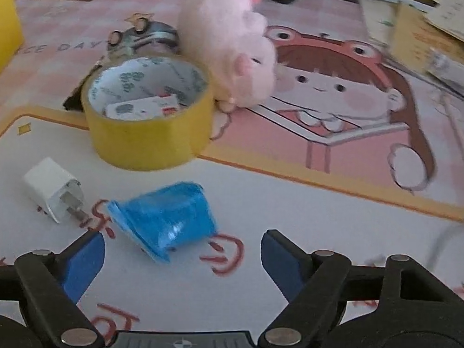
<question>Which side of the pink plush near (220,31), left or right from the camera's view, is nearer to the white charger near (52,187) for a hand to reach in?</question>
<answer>left</answer>
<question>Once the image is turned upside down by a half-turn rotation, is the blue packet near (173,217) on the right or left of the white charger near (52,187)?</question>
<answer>left</answer>
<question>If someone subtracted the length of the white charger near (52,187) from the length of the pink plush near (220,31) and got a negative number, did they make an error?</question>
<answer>yes</answer>
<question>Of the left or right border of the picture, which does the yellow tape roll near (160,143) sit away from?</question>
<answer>right</answer>
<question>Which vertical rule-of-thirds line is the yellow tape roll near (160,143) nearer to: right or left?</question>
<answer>left</answer>
